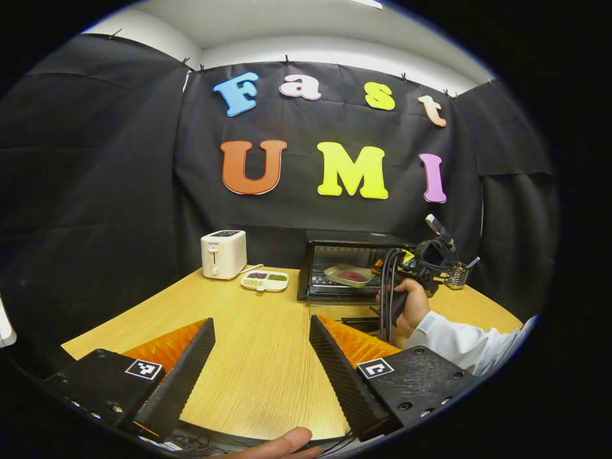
Checking: how far is point (412, 273) from my camera right now? Report lengths in cm. Return JSON. -> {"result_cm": 30.8}
How far does point (384, 152) lie from the point of view of this shot? Report lengths in cm. Return JSON. -> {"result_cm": 89.9}
Can you tell if point (291, 196) is more than 59cm away from the camera? Return JSON. -> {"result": true}
Between point (229, 220) and point (384, 152), how far is it? Report lengths in cm. Return JSON. -> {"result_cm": 83.4}
how far is point (412, 273) from point (291, 196) in real life
Report lengths in cm. Return JSON. -> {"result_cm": 66.4}
Point (193, 143) is how far from the camera? Report lengths in cm. Return JSON. -> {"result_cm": 80.5}
Please tell me the depth of point (229, 220) as seen from the camera. Report lengths in cm. Return JSON. -> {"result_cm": 85.4}
If I'm looking through this camera, how far away is point (403, 194)? Report lengths in cm. Return JSON. -> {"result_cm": 89.5}
